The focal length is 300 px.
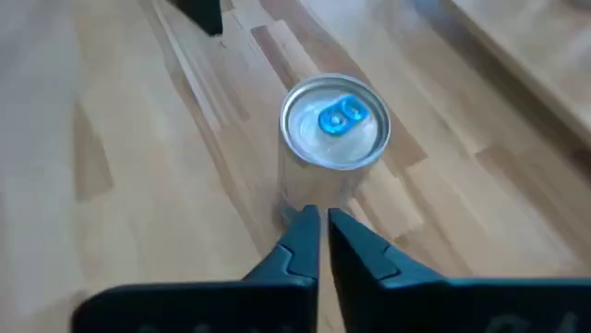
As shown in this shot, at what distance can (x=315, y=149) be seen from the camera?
135 mm

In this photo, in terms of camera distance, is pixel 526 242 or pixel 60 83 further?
pixel 60 83

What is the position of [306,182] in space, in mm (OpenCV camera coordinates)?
(3, 7, 155)

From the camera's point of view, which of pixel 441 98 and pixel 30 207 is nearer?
pixel 30 207

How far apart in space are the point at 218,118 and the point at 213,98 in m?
0.026

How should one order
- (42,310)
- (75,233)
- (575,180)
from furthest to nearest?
(575,180)
(75,233)
(42,310)

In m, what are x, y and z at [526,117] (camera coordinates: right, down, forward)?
(0.245, -0.055, 0.323)

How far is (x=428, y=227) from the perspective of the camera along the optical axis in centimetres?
26.2

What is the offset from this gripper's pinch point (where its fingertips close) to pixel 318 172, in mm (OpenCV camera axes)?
(-3, -17, 29)

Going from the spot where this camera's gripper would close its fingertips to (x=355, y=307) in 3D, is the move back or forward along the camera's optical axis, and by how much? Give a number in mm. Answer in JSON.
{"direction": "back", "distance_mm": 37}

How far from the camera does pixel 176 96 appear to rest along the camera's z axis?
30.6cm

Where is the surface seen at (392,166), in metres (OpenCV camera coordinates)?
(0.088, -0.002, 0.287)

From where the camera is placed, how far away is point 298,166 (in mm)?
142

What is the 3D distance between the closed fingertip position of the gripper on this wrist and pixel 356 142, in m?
0.045

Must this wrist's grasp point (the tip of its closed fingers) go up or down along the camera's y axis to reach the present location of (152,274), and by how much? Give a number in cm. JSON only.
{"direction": "down", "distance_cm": 6.4}

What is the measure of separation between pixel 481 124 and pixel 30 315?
1.397 ft

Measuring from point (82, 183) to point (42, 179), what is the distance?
0.112 feet

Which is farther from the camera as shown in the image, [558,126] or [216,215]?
[558,126]

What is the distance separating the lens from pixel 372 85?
32.8 cm

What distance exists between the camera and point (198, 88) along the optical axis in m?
0.311

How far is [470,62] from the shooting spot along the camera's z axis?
0.353 m

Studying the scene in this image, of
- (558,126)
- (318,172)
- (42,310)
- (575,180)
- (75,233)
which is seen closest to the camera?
(318,172)

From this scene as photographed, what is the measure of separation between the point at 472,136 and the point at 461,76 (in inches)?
3.20

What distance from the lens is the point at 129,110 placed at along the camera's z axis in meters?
0.295

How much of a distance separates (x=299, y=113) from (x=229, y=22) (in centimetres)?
27.3

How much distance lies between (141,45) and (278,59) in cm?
15.4

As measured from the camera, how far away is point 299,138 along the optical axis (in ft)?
0.450
